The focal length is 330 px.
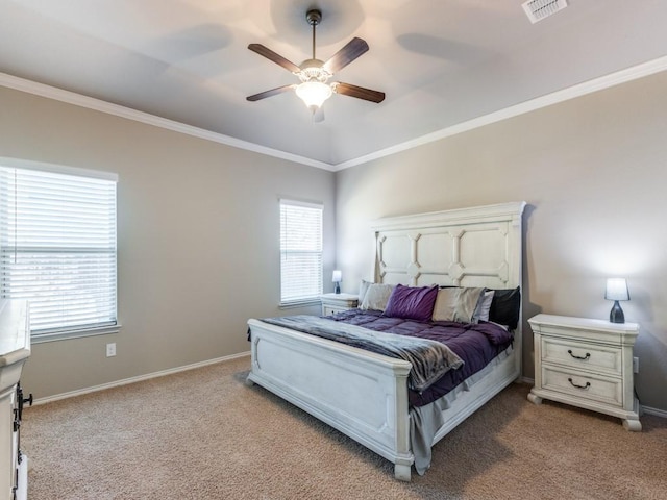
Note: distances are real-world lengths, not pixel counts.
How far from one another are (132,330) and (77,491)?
1805 millimetres

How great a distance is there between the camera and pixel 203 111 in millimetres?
3762

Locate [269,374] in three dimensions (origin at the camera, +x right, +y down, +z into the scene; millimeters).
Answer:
(-603, 1173, 3092)

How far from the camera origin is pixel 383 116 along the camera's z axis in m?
4.19

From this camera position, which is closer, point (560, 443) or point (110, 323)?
point (560, 443)

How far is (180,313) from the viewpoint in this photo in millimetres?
3822

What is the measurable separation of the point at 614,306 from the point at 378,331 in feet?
6.53

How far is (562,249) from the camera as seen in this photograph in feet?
10.6

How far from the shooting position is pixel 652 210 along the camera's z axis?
2770mm

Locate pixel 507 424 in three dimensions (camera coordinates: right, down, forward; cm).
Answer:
(135, 136, 255)

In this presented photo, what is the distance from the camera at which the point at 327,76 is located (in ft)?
7.55

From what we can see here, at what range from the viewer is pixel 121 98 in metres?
3.31

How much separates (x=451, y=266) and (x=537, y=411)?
164 centimetres

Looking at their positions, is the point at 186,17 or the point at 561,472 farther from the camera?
the point at 186,17

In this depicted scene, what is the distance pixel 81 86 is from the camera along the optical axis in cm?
310

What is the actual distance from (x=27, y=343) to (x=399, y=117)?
4.09m

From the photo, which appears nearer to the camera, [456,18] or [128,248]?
[456,18]

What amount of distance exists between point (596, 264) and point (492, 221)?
986 mm

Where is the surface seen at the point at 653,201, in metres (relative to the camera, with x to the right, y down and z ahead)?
(2.70, -0.41, 2.77)

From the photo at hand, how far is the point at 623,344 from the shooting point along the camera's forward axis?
99.4 inches

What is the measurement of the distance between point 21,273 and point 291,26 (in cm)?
314

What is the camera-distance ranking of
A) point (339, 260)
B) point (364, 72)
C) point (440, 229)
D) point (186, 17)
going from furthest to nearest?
point (339, 260) → point (440, 229) → point (364, 72) → point (186, 17)

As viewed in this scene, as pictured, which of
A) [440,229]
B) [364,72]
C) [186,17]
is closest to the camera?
[186,17]
